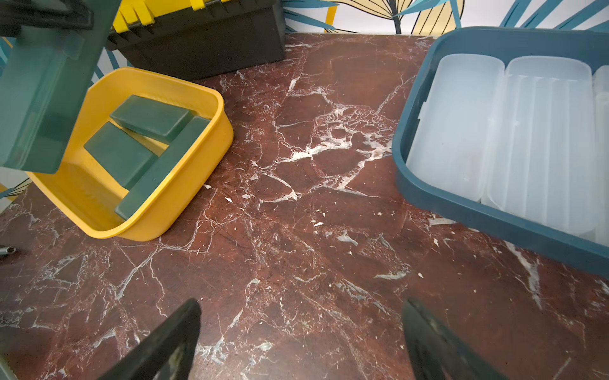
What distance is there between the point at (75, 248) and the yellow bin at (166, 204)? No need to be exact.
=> The yellow bin at (166, 204) lies at a distance from the point at (75, 248) of about 209 mm.
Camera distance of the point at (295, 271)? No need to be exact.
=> The point at (295, 271) is at a depth of 259 mm.
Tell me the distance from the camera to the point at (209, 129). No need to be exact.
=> The range from the camera to the point at (209, 129) is 300 mm.
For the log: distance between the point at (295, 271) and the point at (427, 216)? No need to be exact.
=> The estimated distance from the point at (427, 216) to the point at (295, 271) is 170 mm.
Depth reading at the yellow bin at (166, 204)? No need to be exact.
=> The yellow bin at (166, 204) sits 286 mm from the camera.
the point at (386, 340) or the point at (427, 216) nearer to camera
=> Between the point at (386, 340) and the point at (427, 216), the one that comes first in depth is the point at (386, 340).
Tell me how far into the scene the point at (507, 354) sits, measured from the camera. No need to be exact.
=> The camera's distance to the point at (507, 354) comes out to 189 mm.
